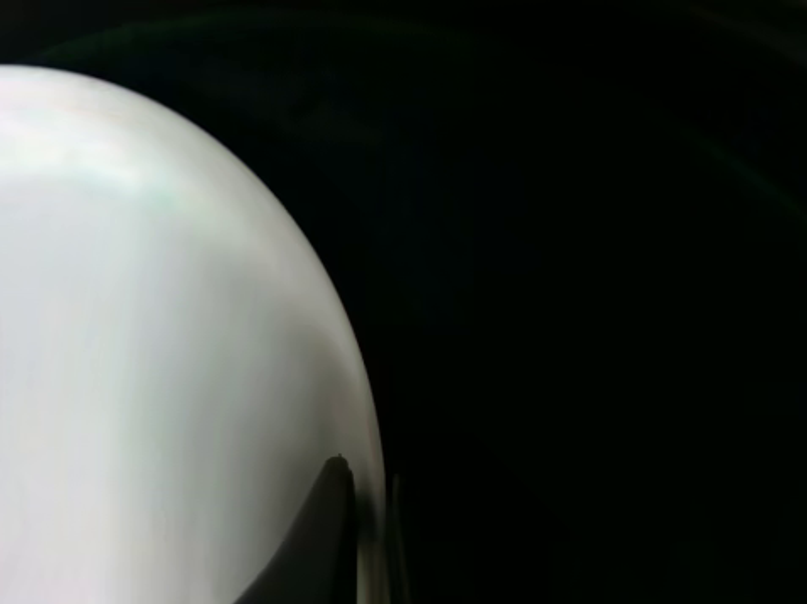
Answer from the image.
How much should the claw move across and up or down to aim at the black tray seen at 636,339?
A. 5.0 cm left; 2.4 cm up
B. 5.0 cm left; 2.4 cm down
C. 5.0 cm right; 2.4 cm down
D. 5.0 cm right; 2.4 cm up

D

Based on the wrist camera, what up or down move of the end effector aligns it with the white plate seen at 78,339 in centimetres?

1.5 cm up

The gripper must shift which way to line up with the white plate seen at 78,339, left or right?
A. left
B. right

A

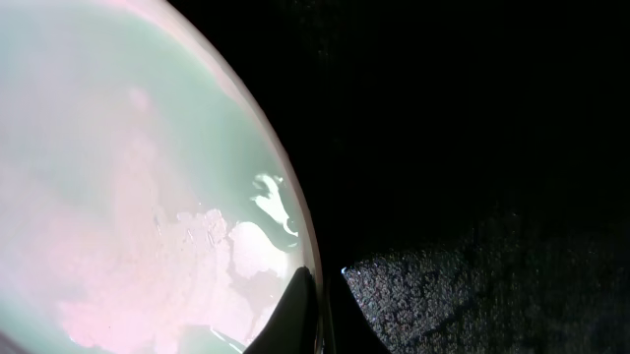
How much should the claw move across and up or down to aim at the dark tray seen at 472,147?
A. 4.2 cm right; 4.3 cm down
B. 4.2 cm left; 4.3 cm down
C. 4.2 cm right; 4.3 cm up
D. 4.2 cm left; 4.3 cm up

C

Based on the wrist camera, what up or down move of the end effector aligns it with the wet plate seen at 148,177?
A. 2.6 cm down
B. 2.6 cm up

B

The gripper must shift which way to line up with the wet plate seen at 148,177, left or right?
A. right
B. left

B

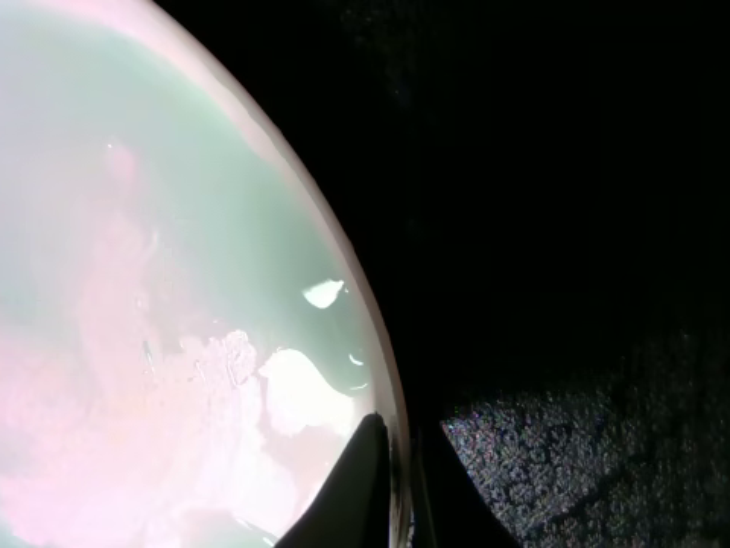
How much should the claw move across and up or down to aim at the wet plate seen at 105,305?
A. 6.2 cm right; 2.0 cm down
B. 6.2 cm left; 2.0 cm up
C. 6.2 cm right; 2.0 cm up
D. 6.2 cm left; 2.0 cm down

B

